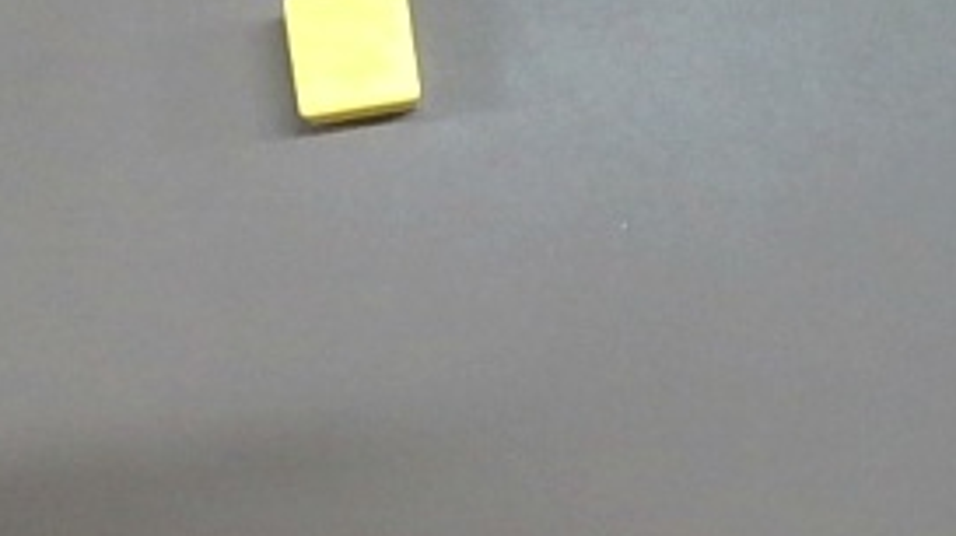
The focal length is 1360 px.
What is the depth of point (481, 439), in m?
0.622
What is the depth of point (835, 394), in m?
0.611
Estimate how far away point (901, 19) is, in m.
0.581
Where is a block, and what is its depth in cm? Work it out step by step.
Location: (355, 50)
Edge pixels: (288, 63), (416, 42)
Apparent size = √((416 - 288)² + (63 - 42)²) = 130 px
Real size ≈ 5.3 cm
Distance = focal length · real size / apparent size = 1360 · 5.3 / 130 = 55.4 cm
